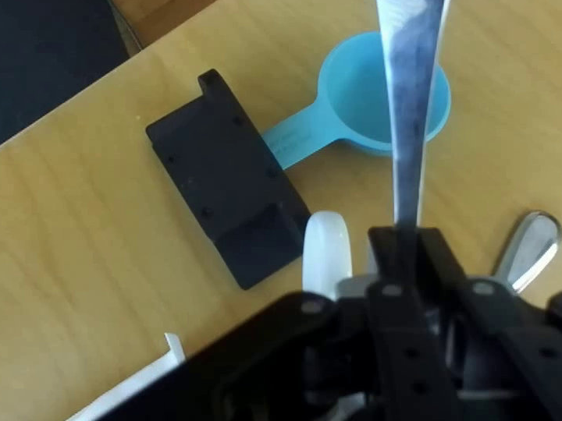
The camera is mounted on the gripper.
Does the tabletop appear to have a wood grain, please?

Yes, it does.

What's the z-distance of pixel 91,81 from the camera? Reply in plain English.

Close to 45.2 inches.

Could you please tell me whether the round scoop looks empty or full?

The round scoop looks empty.

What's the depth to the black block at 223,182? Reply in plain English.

Around 10.3 inches.

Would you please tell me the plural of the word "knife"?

Knives

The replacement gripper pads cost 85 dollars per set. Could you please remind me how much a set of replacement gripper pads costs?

85 dollars

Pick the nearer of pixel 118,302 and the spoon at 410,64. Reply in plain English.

the spoon at 410,64

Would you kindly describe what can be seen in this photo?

A black gripper at the bottom of the view is holding a shiny metal utensil above a light wooden surface. On the surface are a black blocky object, a light blue scoop and a silver metal piece at the right. A white strip is partly visible at the lower left.

